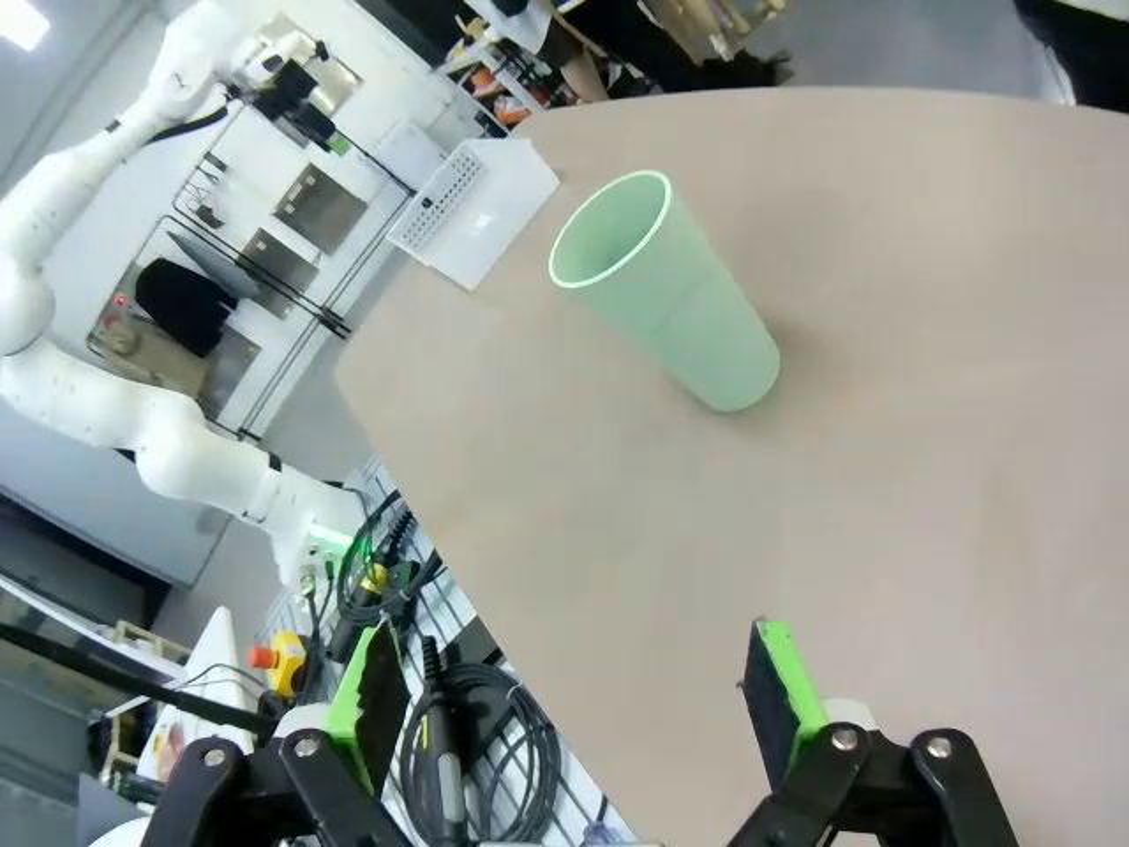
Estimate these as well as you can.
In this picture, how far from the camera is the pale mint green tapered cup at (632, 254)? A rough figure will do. About 0.32 m
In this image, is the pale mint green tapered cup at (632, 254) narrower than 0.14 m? Yep
